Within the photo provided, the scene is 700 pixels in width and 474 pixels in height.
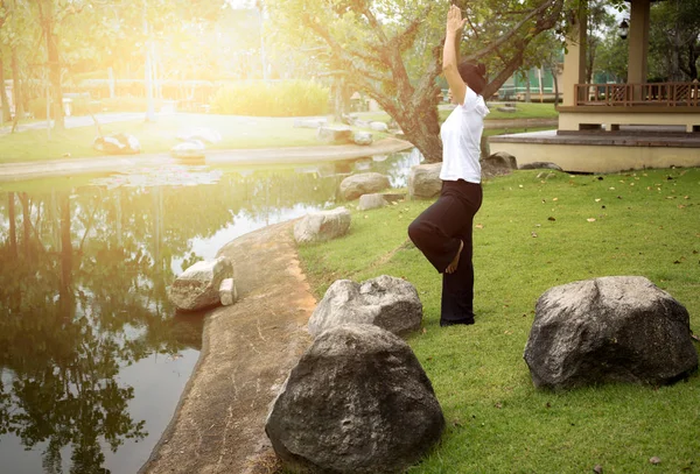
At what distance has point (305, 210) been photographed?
1873 centimetres

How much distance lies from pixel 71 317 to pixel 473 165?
6860 millimetres

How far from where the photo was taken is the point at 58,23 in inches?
1220

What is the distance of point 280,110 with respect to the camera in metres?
47.4

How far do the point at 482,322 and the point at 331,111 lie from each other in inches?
1729

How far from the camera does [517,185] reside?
15250 millimetres

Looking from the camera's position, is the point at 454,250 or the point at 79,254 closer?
the point at 454,250

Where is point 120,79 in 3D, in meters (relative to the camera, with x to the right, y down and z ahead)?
(-16.21, -11.14, 51.09)

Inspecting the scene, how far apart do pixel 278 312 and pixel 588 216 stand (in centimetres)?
519

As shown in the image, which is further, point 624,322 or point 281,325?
point 281,325

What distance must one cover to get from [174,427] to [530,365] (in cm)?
341

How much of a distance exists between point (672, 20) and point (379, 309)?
32.3 meters

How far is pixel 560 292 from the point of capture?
5293mm

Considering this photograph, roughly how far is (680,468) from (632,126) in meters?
17.7

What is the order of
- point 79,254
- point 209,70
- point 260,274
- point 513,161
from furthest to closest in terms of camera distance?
point 209,70, point 513,161, point 79,254, point 260,274

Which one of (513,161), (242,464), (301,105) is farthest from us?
(301,105)

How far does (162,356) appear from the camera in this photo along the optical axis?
29.0ft

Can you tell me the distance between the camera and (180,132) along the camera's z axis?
3444 cm

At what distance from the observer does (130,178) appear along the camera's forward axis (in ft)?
83.8

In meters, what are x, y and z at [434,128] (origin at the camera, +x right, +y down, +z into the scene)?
(2.10, -2.69, 17.94)

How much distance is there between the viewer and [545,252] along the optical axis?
9.33 m

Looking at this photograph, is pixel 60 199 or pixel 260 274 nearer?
pixel 260 274

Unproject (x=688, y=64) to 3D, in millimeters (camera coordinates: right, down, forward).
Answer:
(17109, -8716, 36469)
